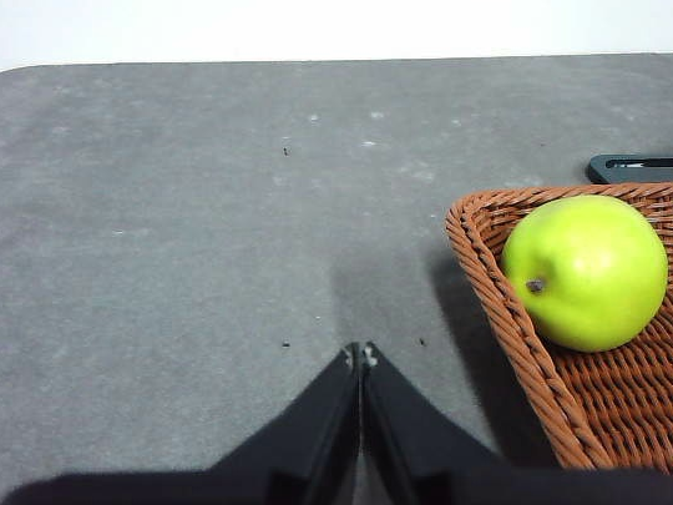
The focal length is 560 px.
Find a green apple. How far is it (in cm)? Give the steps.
Location: (585, 258)
Edge pixels: (551, 201), (629, 340)
Apparent size = √((629 - 551)² + (340 - 201)²) = 159 px
Physical size ≈ 7.2 cm
Distance = focal length · physical size / apparent size = 560 · 7.2 / 159 = 25.4 cm
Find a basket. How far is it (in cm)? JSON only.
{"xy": [659, 402], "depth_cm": 26.0}
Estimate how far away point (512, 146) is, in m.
0.528
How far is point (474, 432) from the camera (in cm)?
26.0
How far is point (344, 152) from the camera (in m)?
0.510
